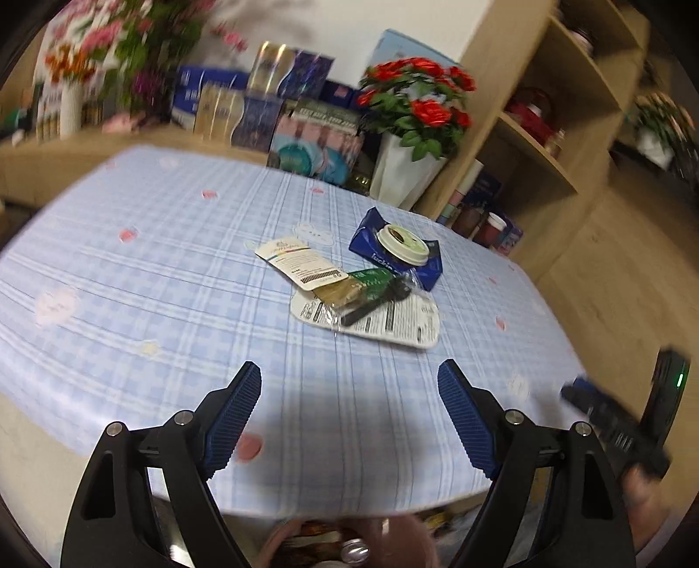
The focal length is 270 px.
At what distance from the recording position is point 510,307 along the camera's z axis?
521mm

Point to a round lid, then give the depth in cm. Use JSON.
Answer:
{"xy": [398, 249], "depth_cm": 39.2}

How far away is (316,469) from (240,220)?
1.106 ft

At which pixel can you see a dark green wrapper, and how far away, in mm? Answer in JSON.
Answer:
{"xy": [363, 293], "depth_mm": 307}

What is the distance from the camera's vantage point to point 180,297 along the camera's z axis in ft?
0.782

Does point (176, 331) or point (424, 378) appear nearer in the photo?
point (176, 331)

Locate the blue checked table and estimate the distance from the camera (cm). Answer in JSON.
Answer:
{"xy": [131, 284], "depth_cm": 21.9}

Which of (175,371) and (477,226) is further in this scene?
(477,226)

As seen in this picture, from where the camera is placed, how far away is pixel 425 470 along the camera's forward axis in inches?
8.14

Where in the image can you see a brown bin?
(350, 551)

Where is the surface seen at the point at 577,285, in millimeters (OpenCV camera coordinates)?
(773, -16, 656)

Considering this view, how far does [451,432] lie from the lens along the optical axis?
9.73 inches

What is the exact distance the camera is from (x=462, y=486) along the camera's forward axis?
211mm

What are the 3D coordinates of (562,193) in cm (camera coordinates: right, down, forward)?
(71.5, -32.1, 63.8)

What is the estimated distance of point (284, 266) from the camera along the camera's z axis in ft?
1.012

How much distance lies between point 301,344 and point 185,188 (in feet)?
1.119

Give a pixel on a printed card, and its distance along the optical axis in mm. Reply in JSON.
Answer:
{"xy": [302, 262], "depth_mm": 322}

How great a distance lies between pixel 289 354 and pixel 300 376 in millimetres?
24

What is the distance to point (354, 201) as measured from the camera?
567mm

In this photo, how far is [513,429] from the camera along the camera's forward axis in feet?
0.200

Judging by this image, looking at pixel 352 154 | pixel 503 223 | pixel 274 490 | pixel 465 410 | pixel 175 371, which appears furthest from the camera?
pixel 503 223

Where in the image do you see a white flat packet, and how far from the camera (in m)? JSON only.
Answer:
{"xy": [385, 321], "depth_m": 0.292}

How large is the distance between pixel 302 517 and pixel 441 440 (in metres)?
0.158
